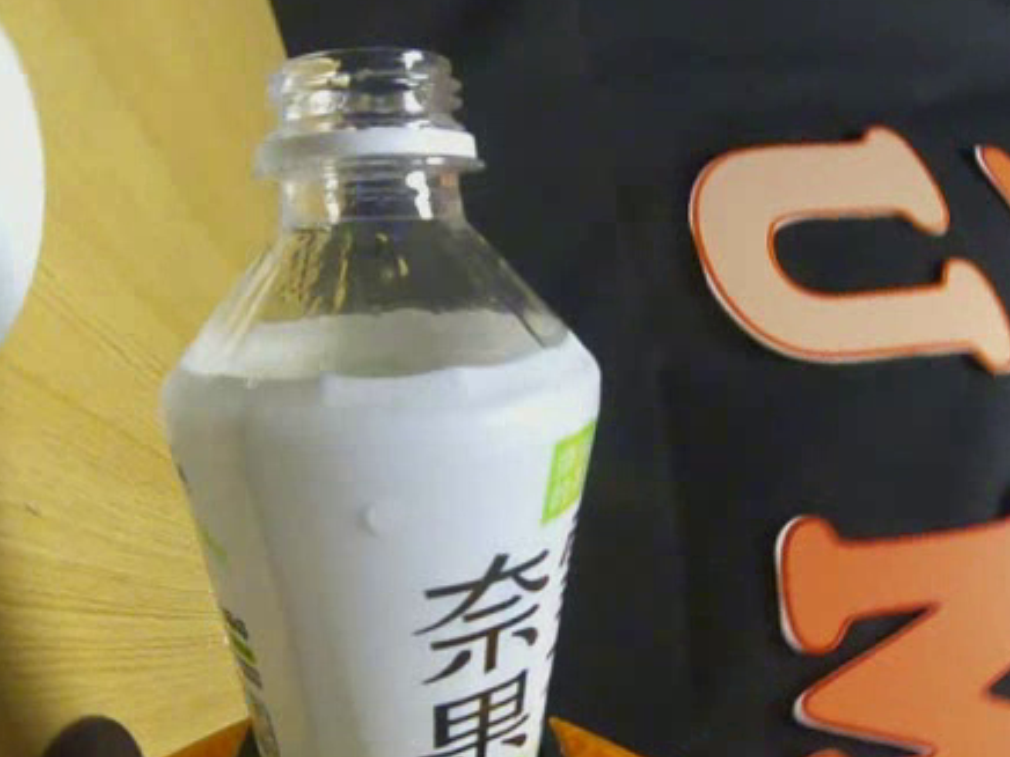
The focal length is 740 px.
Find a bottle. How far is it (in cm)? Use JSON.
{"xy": [388, 380], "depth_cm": 7.5}
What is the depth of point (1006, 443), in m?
0.482
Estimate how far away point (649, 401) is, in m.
0.557
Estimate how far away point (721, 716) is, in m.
0.452
